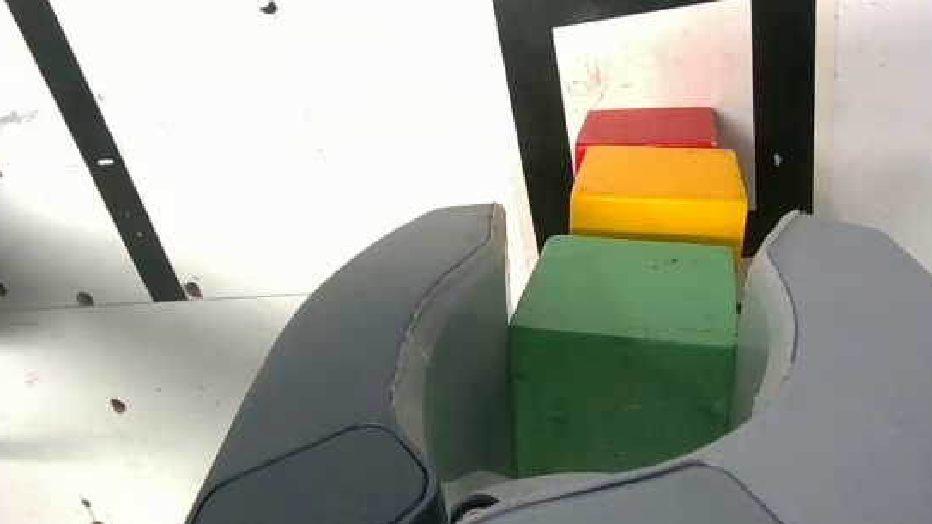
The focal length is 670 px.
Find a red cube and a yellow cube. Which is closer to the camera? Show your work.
Red cube: pixel (659, 126), depth ≈ 20.3 cm
Yellow cube: pixel (673, 194), depth ≈ 15.4 cm
Depths: 15.4 < 20.3
Closer to the camera: yellow cube
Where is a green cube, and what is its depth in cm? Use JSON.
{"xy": [625, 325], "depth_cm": 11.7}
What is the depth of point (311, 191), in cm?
26.7
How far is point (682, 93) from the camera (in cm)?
21.9
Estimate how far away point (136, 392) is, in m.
0.350
